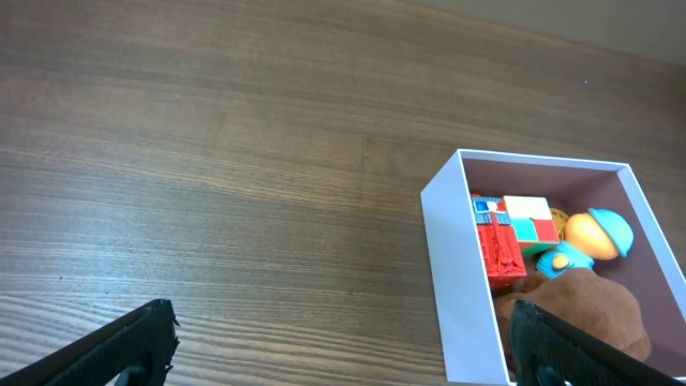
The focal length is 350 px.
The side of the gripper that the blue hat is on is the right.
The side of the gripper that the brown plush toy is on is the right.
The fingertips would draw level with the blue hat after a forward move of 209 millimeters.
Measured along the approach axis, the fingertips are short of the brown plush toy by 130 millimeters.
